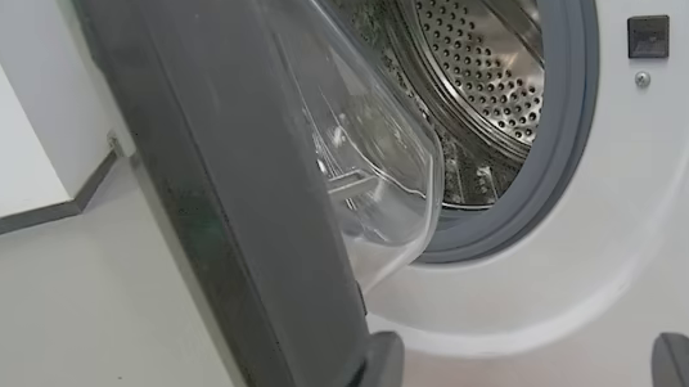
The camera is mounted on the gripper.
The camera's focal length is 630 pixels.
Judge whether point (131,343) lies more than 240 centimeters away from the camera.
no
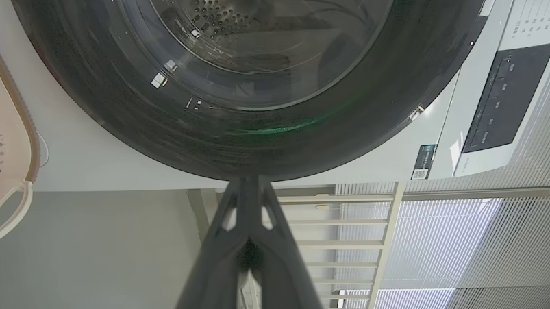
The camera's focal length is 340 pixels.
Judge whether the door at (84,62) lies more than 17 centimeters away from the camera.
yes
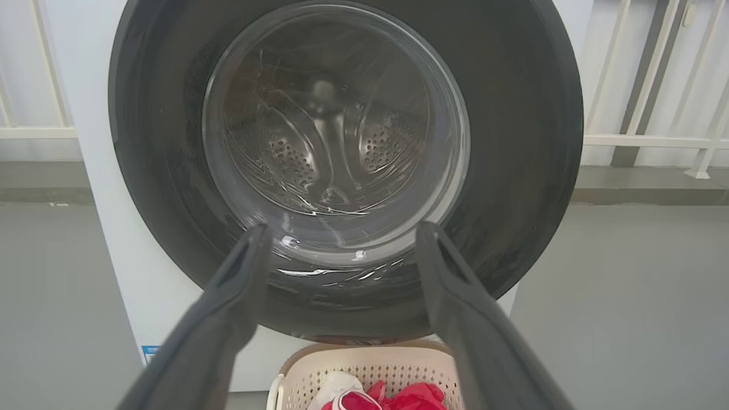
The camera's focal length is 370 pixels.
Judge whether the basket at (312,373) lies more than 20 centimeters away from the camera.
yes
